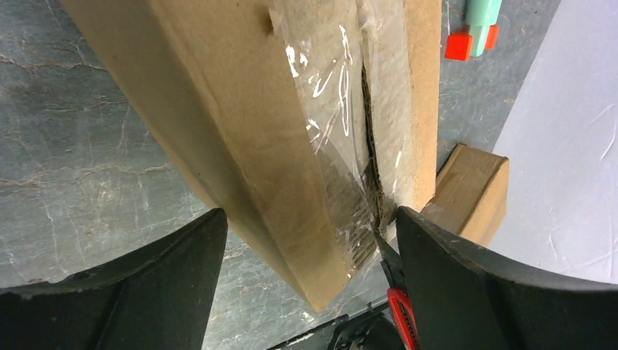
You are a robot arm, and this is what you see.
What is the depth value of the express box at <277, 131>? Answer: 9.1cm.
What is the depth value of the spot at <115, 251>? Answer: 18.7cm.
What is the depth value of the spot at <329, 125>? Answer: 10.2cm.
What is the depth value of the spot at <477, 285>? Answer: 7.4cm.
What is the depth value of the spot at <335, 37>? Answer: 9.2cm.
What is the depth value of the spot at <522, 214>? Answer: 63.5cm.
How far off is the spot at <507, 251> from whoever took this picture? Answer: 65.2cm.
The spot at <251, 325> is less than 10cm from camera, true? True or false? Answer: False.
